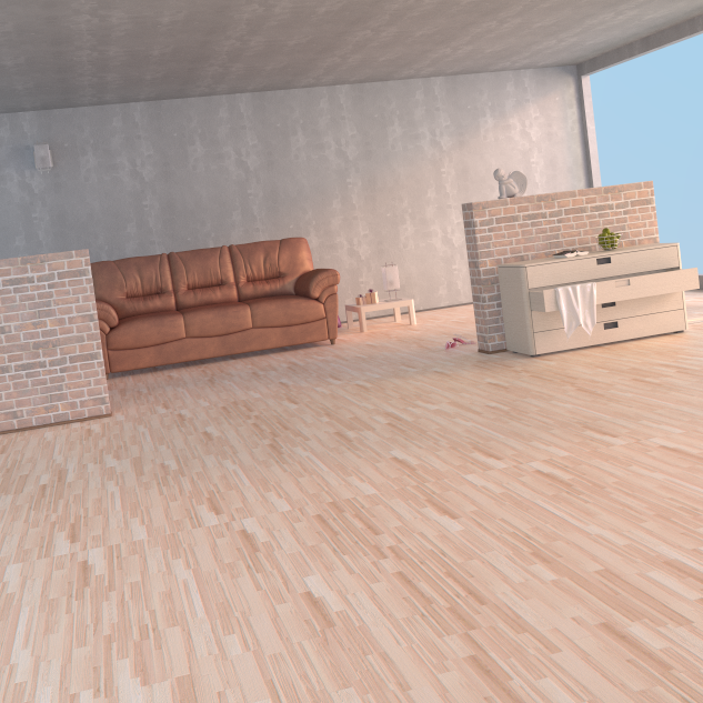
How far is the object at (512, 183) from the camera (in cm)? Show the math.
Endpoints: (494, 178), (526, 178)
Physical span ≈ 22.9 cm
Span in the image = 526 - 494 = 32 px
Focal length ≈ 980 px
Distance from the camera = focal length * physical span / span in the image = 980 * 22.9 / 32 = 701.3 cm
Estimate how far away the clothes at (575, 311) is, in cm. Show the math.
Endpoints: (567, 285), (567, 339)
Physical span ≈ 34.4 cm
Span in the image = 339 - 285 = 54 px
Distance from the camera = focal length * physical span / span in the image = 980 * 34.4 / 54 = 624.3 cm
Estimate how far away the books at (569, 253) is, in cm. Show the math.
Endpoints: (554, 256), (588, 252)
Physical span ≈ 23.1 cm
Span in the image = sqrt((588 - 554)^2 + (256 - 252)^2) = 34 px
Distance from the camera = focal length * physical span / span in the image = 980 * 23.1 / 34 = 665.8 cm
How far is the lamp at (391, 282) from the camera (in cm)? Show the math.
Endpoints: (389, 263), (393, 300)
Physical span ≈ 35.1 cm
Span in the image = sqrt((393 - 389)^2 + (300 - 263)^2) = 37 px
Distance from the camera = focal length * physical span / span in the image = 980 * 35.1 / 37 = 929.7 cm
